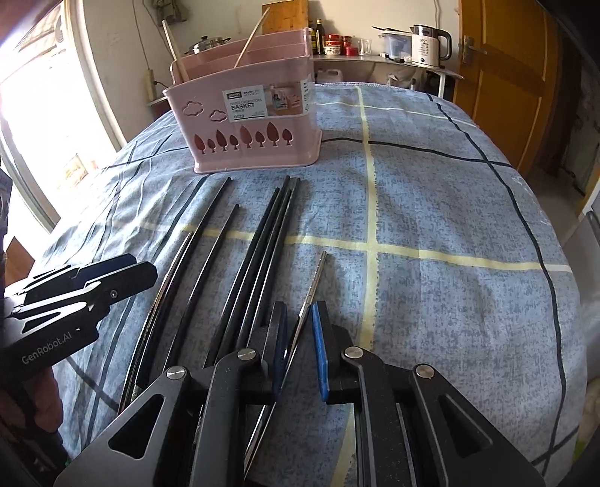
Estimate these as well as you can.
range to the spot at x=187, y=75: 0.180 metres
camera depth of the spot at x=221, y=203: 0.196 metres
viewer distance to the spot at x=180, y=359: 0.116 metres
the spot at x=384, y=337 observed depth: 0.112 metres
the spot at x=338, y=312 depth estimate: 0.124 metres
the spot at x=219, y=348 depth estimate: 0.117 metres
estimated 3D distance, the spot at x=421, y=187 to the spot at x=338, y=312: 0.135 metres
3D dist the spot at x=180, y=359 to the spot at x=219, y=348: 0.029 metres
